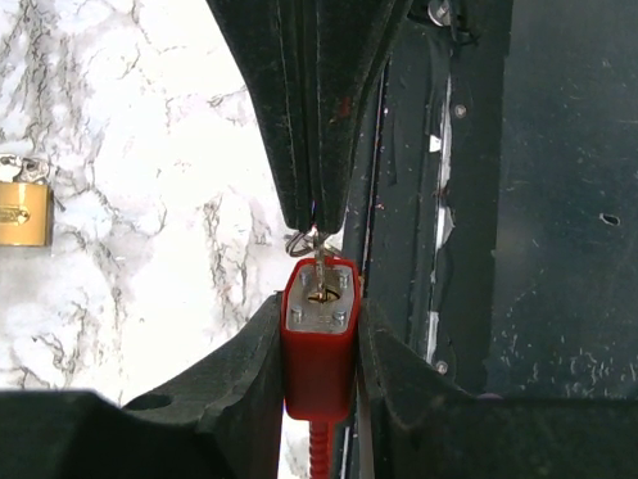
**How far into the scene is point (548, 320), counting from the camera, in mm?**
about 474 mm

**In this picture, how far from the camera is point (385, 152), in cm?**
about 45.5 cm

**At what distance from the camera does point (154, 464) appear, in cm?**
about 5.0 cm

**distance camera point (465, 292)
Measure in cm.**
about 45.6 cm

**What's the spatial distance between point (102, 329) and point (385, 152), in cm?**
about 27.6 cm

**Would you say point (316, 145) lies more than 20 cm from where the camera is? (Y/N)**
N

